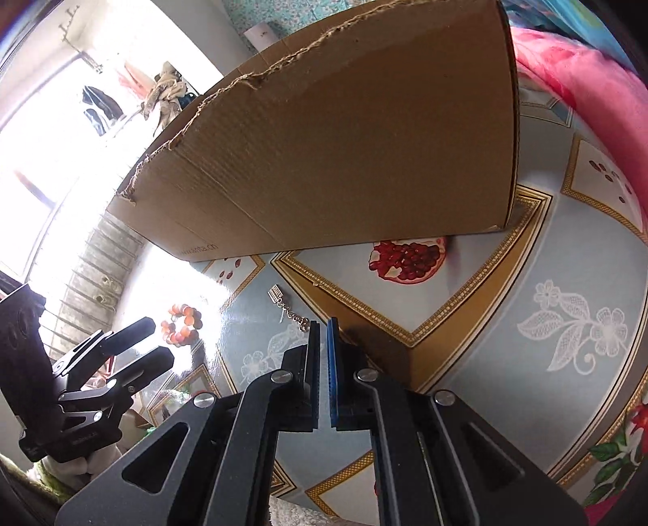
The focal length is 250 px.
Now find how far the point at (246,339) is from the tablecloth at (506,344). 15.2 cm
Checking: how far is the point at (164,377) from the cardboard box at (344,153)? 23.9 cm
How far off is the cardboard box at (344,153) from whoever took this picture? 8.9 cm
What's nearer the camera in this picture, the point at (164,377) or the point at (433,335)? the point at (433,335)
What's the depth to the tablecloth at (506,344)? 8.3 cm
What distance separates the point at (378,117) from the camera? 7.1 cm
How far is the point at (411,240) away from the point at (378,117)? 7.9 cm
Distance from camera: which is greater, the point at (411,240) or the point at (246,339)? the point at (246,339)
